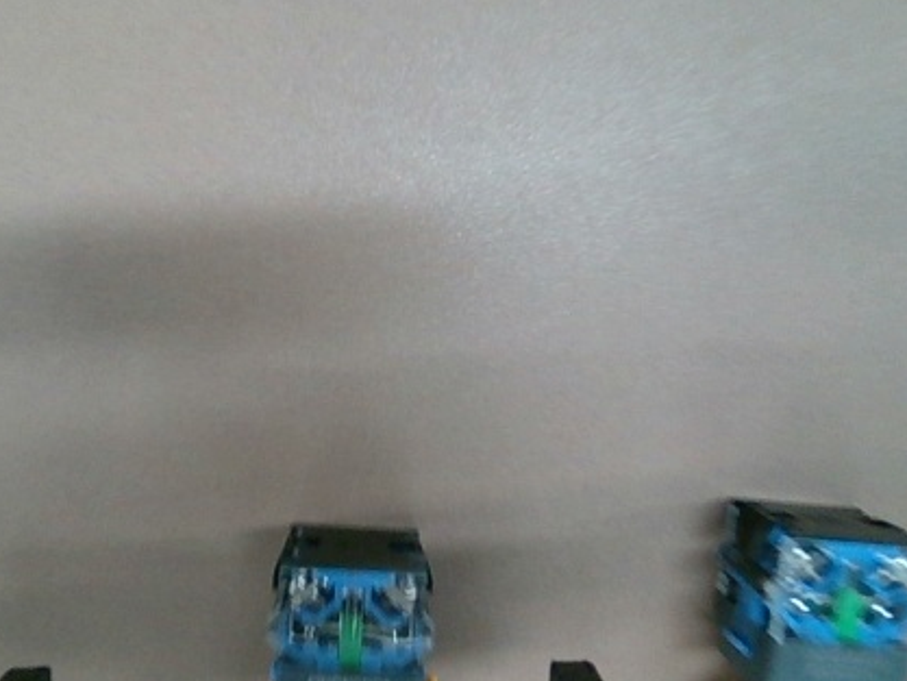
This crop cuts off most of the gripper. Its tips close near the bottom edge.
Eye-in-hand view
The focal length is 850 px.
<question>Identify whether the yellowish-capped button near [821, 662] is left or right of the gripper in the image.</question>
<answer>right</answer>
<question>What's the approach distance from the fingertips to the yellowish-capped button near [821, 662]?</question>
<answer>1.7 cm</answer>
